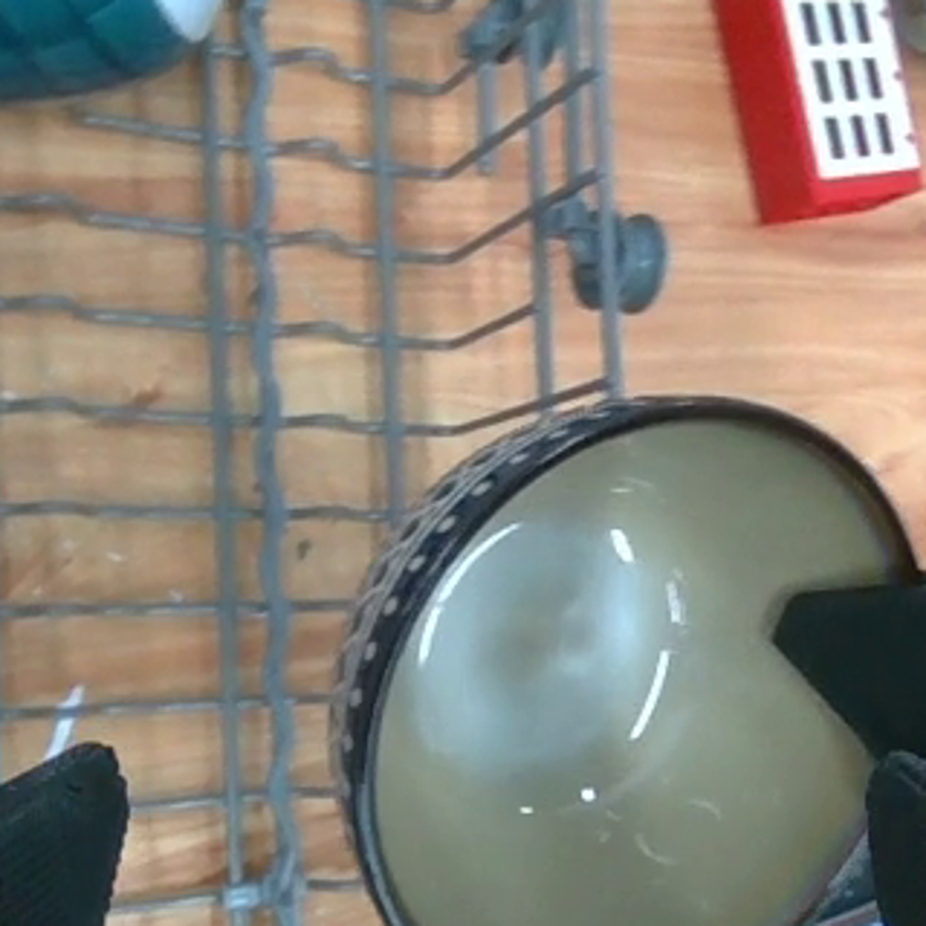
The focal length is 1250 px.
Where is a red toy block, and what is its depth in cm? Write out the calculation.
Location: (800, 1)
Edge pixels: (732, 95), (899, 59)
Apparent size = √((899 - 732)² + (95 - 59)²) = 171 px
Actual size ≈ 6.9 cm
Distance = focal length × actual size / apparent size = 1250 × 6.9 / 171 = 50.4 cm
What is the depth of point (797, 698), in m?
0.244
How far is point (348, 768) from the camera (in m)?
0.187
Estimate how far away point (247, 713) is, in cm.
38.9
